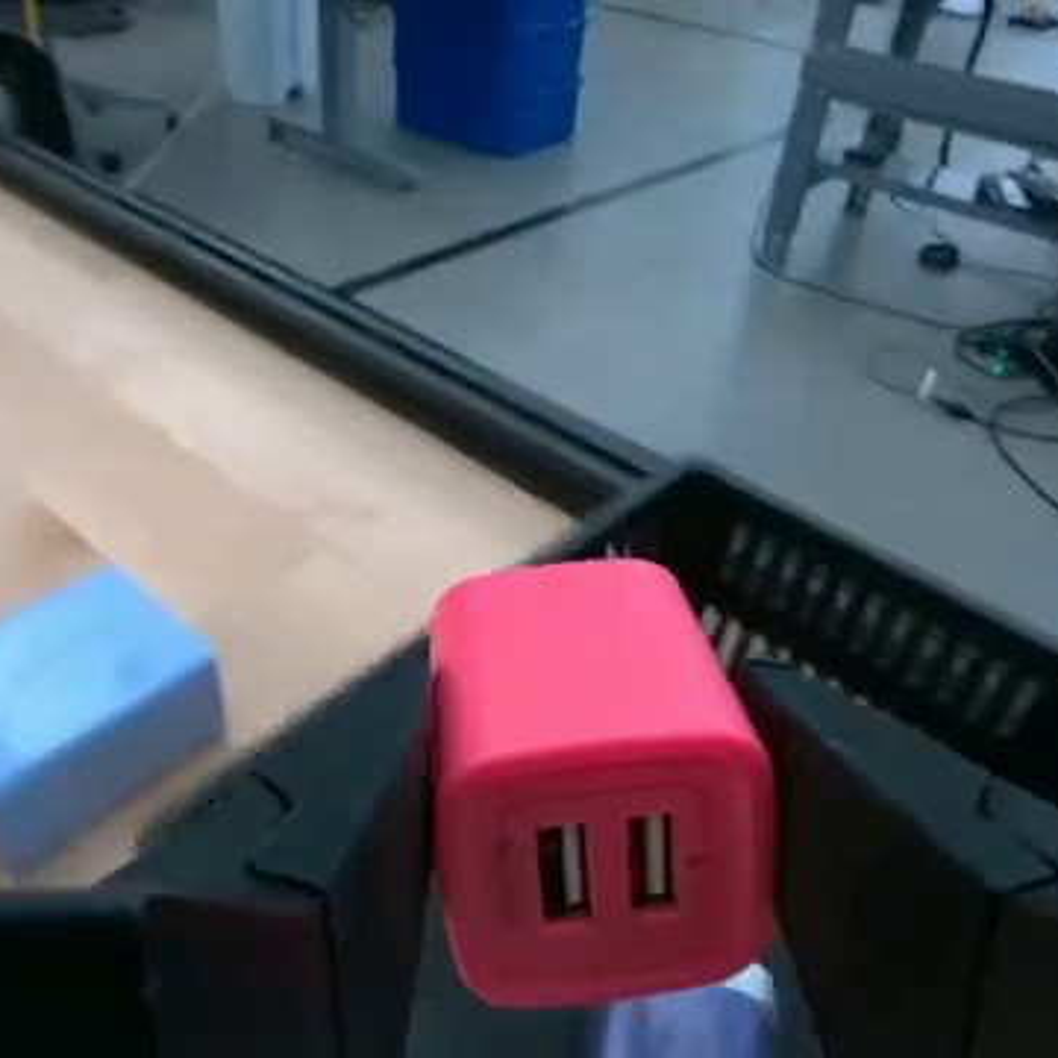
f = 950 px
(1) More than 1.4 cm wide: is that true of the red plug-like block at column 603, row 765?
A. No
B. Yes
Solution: B
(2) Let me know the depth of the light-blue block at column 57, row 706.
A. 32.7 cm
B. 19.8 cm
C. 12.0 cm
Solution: B
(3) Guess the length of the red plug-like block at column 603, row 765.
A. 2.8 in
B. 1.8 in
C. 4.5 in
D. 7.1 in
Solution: B
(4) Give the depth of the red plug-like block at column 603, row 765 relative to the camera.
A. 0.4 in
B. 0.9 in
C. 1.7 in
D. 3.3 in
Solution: D
